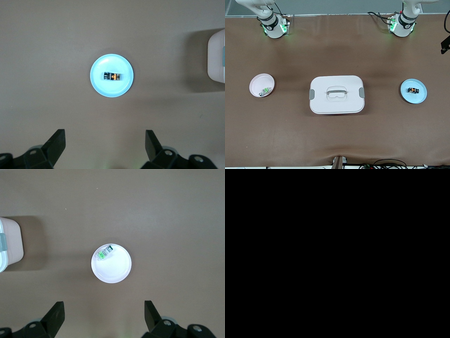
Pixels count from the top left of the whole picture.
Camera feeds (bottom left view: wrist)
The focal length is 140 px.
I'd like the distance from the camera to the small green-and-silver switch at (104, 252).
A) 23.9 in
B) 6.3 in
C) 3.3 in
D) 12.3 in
A
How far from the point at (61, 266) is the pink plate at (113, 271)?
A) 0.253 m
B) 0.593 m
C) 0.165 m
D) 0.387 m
A
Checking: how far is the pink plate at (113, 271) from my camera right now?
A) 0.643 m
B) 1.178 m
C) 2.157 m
A
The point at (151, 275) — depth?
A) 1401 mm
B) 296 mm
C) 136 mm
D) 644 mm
D
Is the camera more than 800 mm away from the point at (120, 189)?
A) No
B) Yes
A
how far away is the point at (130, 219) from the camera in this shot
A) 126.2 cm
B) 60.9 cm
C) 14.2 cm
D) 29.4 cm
B
